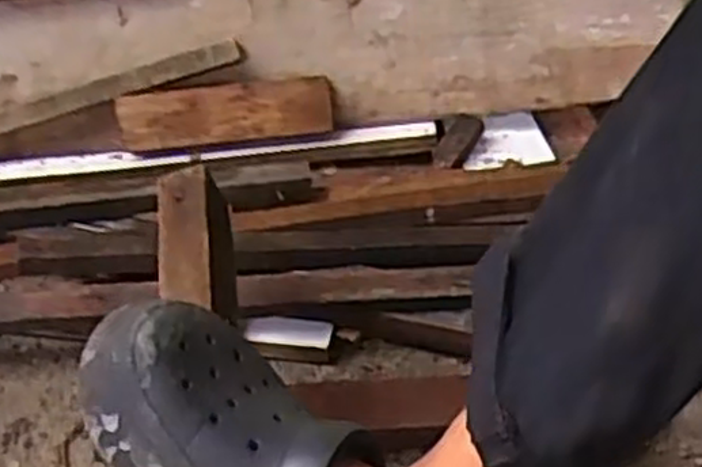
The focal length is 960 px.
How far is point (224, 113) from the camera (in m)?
1.026
